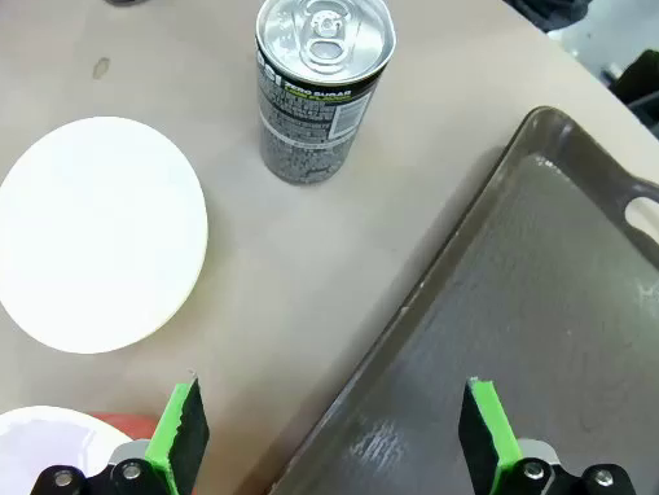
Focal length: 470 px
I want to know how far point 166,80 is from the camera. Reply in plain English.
That's 26.7 cm.

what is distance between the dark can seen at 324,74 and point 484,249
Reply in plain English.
About 16.0 cm.

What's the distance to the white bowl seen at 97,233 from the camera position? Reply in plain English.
21.1 cm.

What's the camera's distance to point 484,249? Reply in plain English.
That's 27.0 cm.

